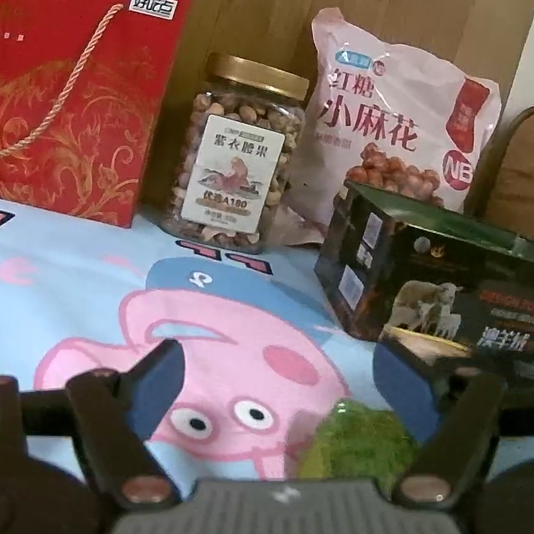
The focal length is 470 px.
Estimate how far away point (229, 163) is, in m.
0.364
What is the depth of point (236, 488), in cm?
6.0
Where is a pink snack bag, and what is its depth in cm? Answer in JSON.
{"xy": [398, 119], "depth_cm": 43.1}
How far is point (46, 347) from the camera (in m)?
0.192
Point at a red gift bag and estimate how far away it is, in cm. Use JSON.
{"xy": [51, 57], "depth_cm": 29.7}
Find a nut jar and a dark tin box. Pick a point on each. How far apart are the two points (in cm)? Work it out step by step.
Nut jar: at (247, 117), depth ≈ 36.1 cm
Dark tin box: at (401, 262), depth ≈ 29.1 cm
Difference across the image ≈ 15.1 cm
Depth difference = 36.1 - 29.1 = 7.0 cm
Straight-line distance = √(difference across the image² + depth difference²) = √(15.1² + 7.0²) = 16.6 cm
